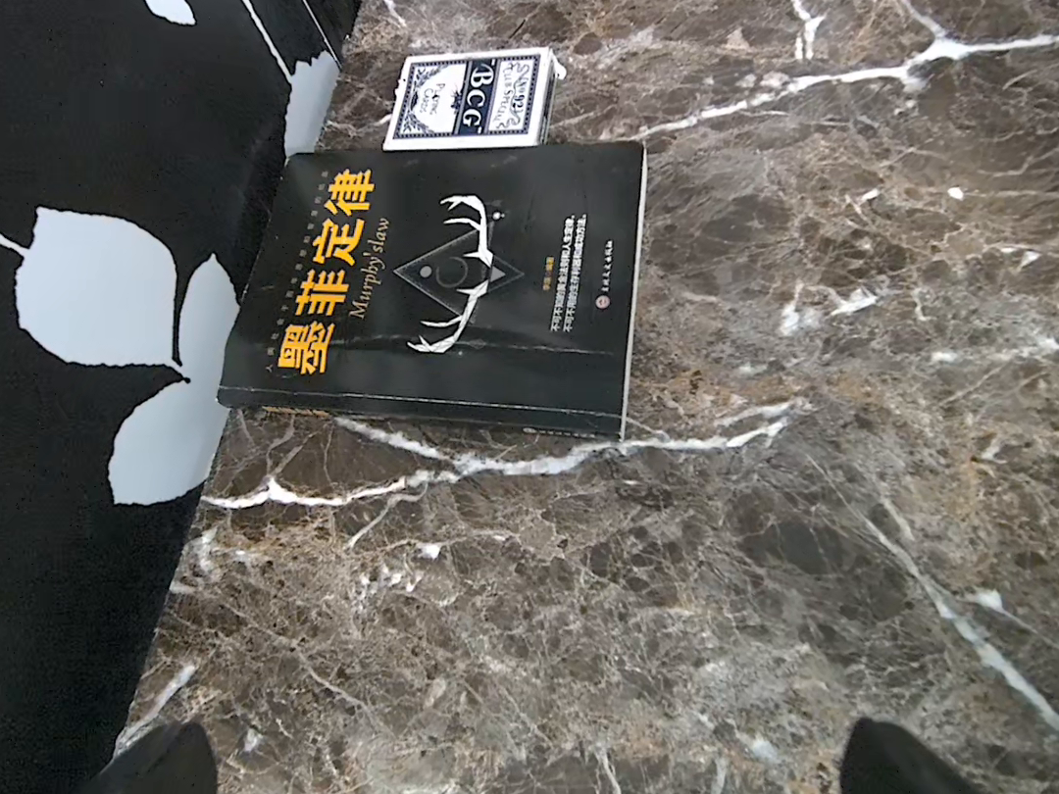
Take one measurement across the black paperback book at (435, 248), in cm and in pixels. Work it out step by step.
Real size: about 14.3 cm
Endpoints: (422, 417), (444, 151)
Size in the image = sqrt((444 - 422)^2 + (417 - 151)^2) = 267 px
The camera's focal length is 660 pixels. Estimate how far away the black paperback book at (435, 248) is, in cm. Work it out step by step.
Depth = focal length * real size / size in the image = 660 * 14.3 / 267 = 35.3 cm
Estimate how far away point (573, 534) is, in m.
0.29
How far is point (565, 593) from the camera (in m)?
0.28
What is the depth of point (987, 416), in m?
0.27
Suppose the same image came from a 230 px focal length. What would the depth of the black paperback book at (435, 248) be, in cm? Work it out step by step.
Depth = focal length * real size / size in the image = 230 * 14.3 / 267 = 12.3 cm
